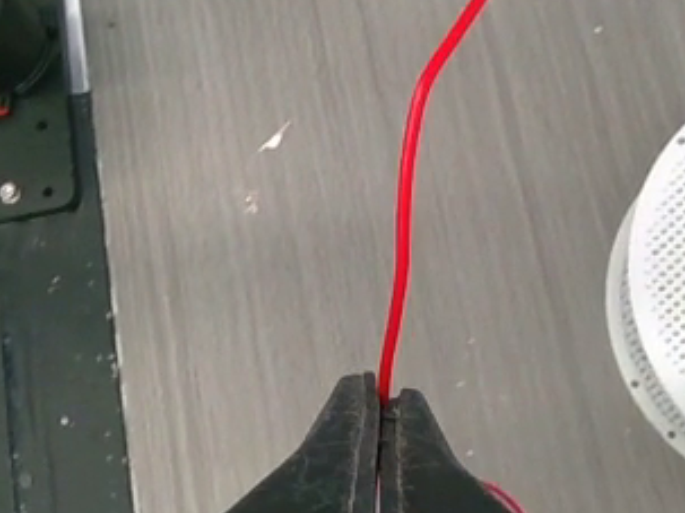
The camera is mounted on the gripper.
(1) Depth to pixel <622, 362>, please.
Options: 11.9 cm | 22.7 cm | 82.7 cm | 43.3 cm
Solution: 43.3 cm
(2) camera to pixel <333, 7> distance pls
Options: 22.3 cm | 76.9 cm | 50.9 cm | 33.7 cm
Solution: 50.9 cm
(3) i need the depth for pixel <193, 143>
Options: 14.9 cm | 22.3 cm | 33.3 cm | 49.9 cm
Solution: 49.9 cm
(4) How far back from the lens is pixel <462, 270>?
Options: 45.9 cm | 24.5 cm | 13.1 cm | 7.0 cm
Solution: 45.9 cm
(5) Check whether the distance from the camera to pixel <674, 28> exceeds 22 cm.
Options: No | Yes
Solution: Yes
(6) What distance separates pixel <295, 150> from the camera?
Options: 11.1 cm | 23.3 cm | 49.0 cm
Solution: 49.0 cm
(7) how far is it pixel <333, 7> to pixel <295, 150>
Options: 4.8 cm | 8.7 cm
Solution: 8.7 cm
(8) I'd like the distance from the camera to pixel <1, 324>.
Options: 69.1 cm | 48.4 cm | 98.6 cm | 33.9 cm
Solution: 48.4 cm
